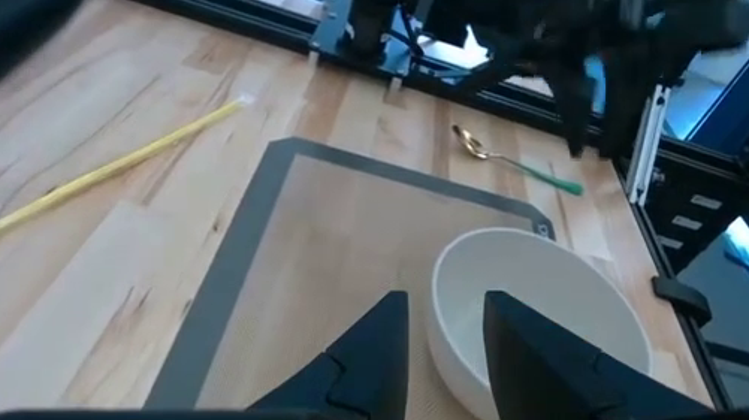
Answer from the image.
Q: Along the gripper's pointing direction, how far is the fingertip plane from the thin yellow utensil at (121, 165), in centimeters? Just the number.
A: 29.3
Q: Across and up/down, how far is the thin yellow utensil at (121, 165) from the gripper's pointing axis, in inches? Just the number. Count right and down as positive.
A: -9.6, 1.1
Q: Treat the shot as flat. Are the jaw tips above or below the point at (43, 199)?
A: below
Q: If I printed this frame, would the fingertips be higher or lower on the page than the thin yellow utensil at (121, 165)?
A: lower
